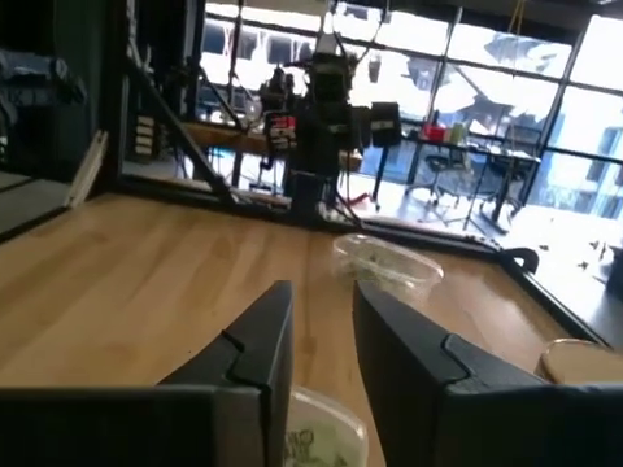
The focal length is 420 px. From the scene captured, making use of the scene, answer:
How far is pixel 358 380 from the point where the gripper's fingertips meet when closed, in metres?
0.30

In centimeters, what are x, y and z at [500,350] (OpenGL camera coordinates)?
(21.2, -13.3, -48.7)

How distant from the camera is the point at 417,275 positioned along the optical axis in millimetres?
544

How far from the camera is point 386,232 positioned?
77.8cm

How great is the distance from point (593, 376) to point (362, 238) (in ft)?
1.30

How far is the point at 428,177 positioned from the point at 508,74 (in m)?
1.23

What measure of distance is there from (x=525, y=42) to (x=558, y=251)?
2.03 meters

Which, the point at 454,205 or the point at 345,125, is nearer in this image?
the point at 345,125

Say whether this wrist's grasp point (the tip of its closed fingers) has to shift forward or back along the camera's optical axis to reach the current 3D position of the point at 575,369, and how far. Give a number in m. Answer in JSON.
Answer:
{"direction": "forward", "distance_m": 0.138}

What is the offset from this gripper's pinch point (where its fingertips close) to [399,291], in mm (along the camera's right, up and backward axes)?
(103, -54, -428)

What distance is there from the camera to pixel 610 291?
10.856 ft

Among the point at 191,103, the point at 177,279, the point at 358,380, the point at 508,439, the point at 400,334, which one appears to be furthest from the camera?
the point at 191,103

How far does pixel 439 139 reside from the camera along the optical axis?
4.31 metres

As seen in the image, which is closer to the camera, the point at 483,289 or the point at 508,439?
the point at 508,439

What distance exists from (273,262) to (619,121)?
486.5cm

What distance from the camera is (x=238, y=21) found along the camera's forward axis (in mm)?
3780

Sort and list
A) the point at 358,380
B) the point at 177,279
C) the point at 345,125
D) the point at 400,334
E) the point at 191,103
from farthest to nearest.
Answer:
the point at 191,103
the point at 345,125
the point at 177,279
the point at 358,380
the point at 400,334

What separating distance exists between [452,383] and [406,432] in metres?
0.02

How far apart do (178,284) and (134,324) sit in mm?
94

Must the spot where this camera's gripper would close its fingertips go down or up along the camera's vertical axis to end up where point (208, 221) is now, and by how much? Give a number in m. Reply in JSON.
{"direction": "up", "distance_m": 0.039}

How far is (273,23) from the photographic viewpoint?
3.90 m

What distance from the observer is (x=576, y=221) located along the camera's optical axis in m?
4.68

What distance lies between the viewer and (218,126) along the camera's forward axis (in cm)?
178.6

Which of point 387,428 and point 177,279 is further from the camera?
point 177,279

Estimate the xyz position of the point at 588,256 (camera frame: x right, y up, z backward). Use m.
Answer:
(2.505, -0.206, -3.926)

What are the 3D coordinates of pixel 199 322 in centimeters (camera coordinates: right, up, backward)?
(-11.4, -9.0, -42.3)

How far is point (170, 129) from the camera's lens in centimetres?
72.5
